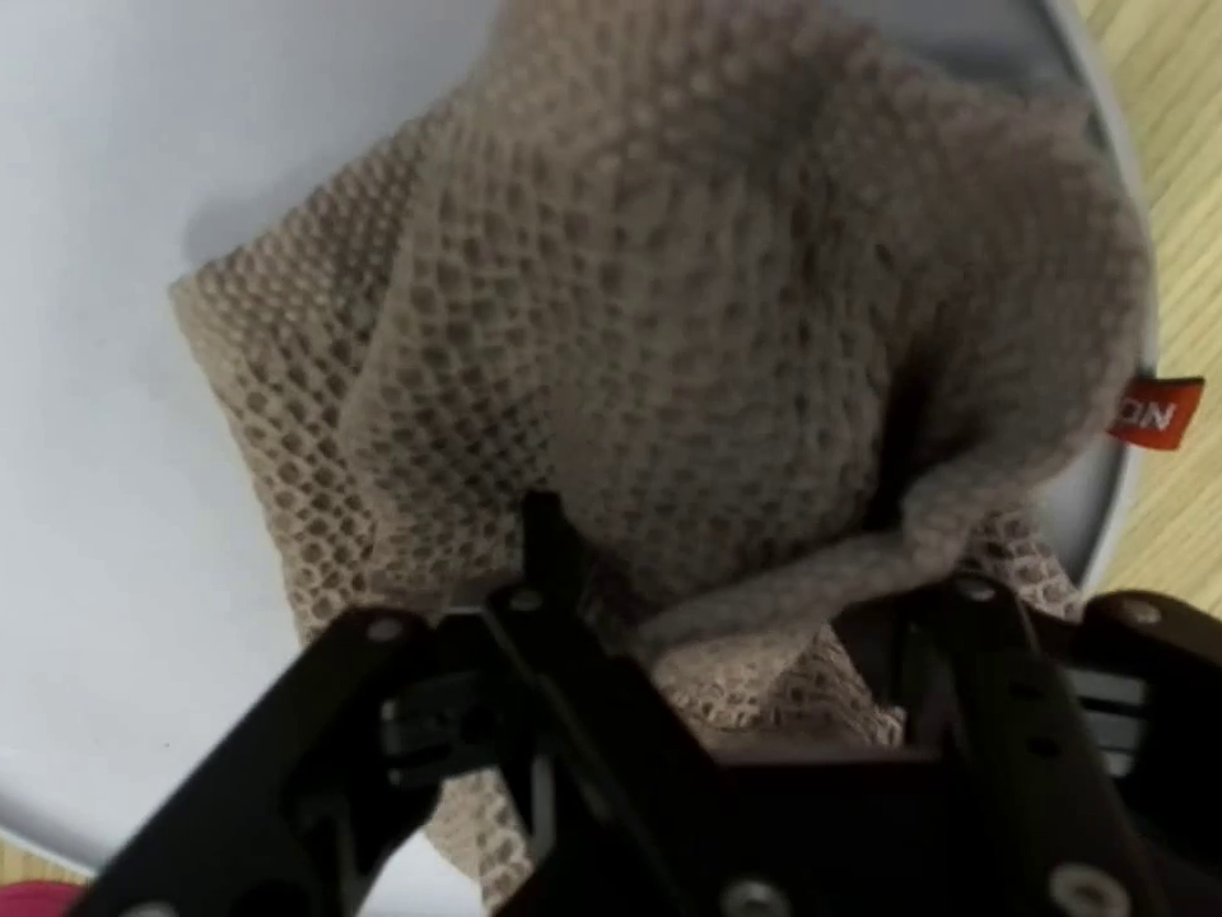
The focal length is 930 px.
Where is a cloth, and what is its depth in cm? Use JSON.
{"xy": [695, 320], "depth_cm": 12.5}
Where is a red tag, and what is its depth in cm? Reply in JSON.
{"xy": [1157, 413], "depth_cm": 15.2}
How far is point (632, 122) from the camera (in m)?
0.119
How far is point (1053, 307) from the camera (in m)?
0.121
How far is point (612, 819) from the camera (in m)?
0.082
